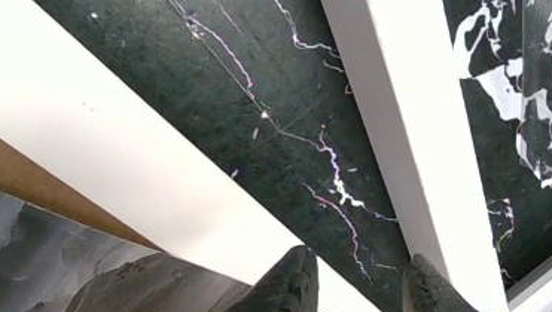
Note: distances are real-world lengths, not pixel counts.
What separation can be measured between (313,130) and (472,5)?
0.197 ft

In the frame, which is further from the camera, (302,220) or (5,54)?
(302,220)

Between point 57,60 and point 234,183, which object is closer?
point 57,60

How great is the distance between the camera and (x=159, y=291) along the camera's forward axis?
0.569 feet

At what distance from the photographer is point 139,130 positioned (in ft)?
0.497

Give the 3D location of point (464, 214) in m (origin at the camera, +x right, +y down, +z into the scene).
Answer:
(0.055, 0.017, 0.181)

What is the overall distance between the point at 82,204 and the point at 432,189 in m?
0.087

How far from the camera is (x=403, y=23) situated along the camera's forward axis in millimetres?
143

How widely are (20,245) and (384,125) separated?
91 mm

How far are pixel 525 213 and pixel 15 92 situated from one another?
0.184 meters

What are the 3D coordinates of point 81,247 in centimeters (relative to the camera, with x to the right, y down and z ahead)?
(-4.5, 2.2, 15.8)

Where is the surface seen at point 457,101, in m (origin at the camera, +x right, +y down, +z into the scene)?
(0.048, -0.014, 0.165)

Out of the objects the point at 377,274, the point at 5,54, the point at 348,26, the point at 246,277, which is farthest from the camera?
the point at 377,274

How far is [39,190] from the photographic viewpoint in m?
0.148

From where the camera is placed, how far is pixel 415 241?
19.6 cm

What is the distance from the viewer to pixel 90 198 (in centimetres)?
15.4

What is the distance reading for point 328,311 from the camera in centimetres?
20.4

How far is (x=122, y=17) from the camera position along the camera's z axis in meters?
0.143

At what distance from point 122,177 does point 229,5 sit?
0.154 ft

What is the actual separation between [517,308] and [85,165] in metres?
0.166

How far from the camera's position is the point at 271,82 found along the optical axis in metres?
0.166

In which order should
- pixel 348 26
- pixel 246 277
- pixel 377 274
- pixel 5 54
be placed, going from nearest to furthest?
pixel 5 54, pixel 348 26, pixel 246 277, pixel 377 274

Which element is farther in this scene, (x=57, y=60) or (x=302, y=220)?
(x=302, y=220)
